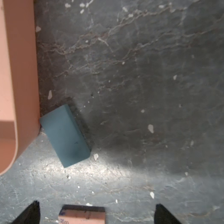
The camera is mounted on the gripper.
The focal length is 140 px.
### Quick check: the teal eraser at pixel 65,135 wider than 1.4 cm?
Yep.

### what depth is the teal eraser at pixel 65,135 at
11.6 cm.

### Longest visible extent of the teal eraser at pixel 65,135?
4.4 cm.

